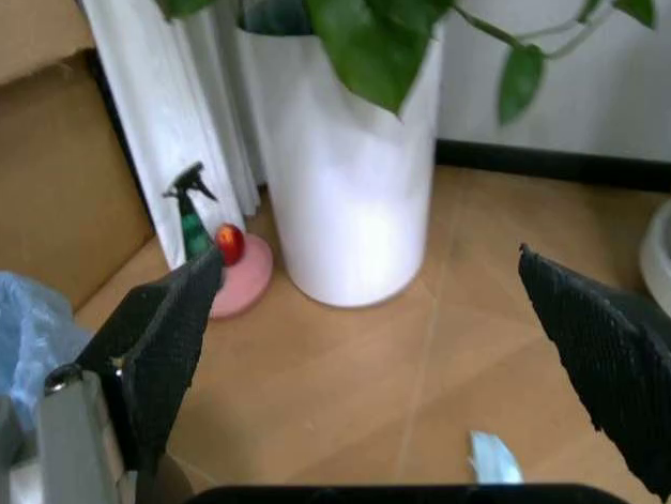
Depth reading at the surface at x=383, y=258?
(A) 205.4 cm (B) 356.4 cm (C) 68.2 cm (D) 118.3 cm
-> (C) 68.2 cm
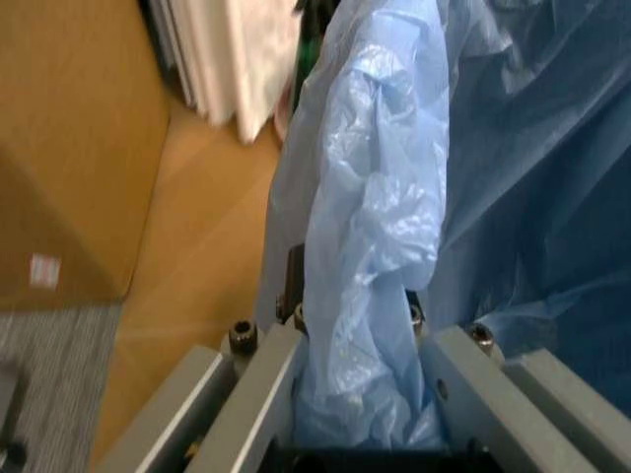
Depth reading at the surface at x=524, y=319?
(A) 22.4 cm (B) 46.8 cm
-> (A) 22.4 cm
